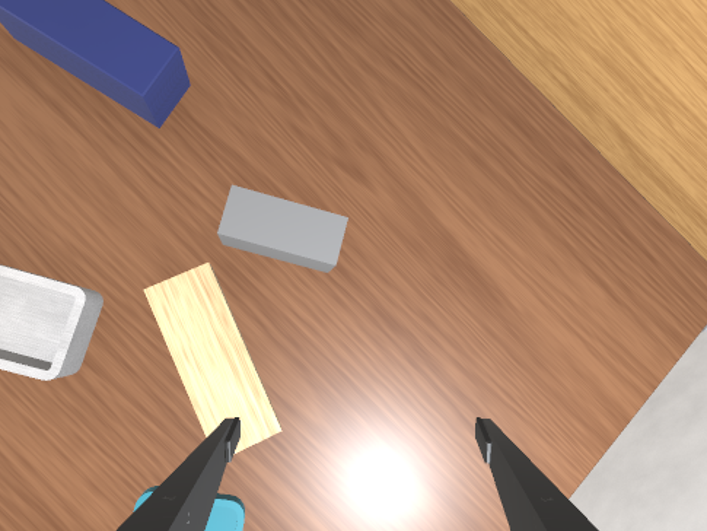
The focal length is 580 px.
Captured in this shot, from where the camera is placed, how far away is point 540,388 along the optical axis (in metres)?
0.534

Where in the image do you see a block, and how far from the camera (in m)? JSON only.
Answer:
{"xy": [282, 229], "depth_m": 0.451}

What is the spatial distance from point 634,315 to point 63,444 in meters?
0.519

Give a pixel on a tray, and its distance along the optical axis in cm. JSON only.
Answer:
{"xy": [18, 321], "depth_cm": 47.0}

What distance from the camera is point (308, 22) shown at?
1.766ft

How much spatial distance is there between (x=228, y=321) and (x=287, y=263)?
0.078 meters

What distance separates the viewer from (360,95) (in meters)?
0.538

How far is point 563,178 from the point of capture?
0.560 metres

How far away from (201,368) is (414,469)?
0.669 ft

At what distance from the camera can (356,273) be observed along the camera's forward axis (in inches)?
20.45

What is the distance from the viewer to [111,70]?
1.420 feet

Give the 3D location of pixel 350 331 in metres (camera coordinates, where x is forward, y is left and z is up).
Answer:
(0.513, 0.002, -0.059)

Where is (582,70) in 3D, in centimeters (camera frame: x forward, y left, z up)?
(55.3, -22.1, 18.8)

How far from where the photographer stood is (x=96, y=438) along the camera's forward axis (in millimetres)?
473

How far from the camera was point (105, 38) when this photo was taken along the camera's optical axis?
1.426ft
